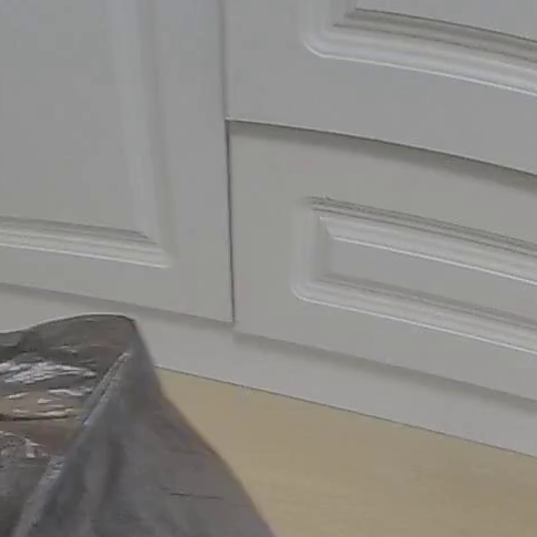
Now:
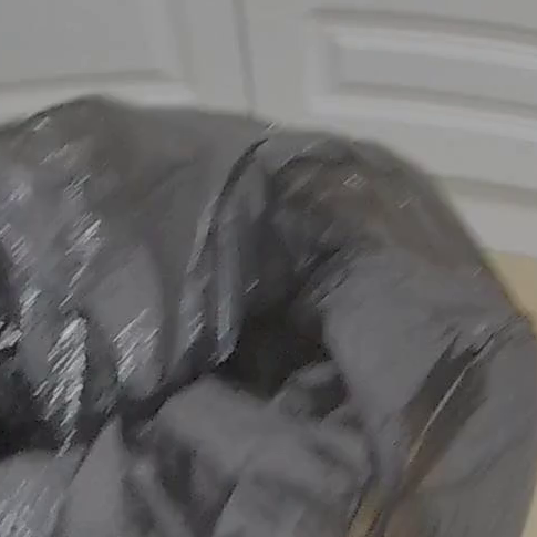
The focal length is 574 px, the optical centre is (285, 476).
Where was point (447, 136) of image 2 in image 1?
[432, 337]
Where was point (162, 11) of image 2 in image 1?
[146, 175]
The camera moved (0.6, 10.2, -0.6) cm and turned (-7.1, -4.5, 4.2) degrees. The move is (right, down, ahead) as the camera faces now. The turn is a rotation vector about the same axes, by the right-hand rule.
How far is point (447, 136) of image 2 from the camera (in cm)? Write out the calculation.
Same point in image 1: (432, 337)
Lens distortion: too large to triangulate
Depth ~ 40.8 cm
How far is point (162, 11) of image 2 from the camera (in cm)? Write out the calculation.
Same point in image 1: (146, 175)
Lens distortion: too large to triangulate
Depth ~ 36.4 cm
